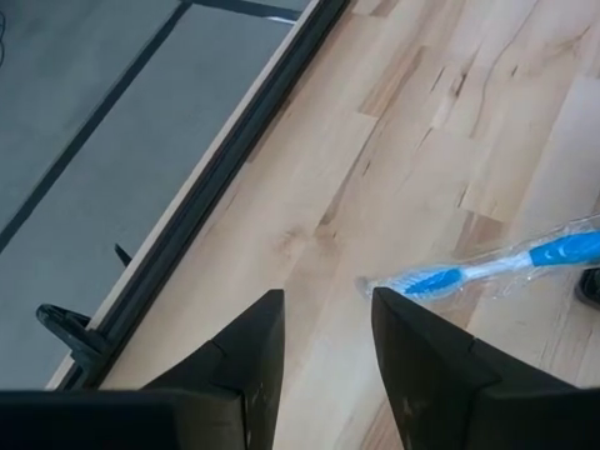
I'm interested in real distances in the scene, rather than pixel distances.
how far between the spot at pixel (63,141) and the spot at pixel (483,286) Answer: I'd say 2.01 m.
how far between the spot at pixel (508,100) and the spot at pixel (85,271) Answer: I'd say 1.54 m.
how far between the spot at pixel (548,268) and the spot at pixel (25,383) Answer: I'd say 1.67 m.
does the spot at pixel (63,141) sit further than 0.8 m away from the lens Answer: Yes.
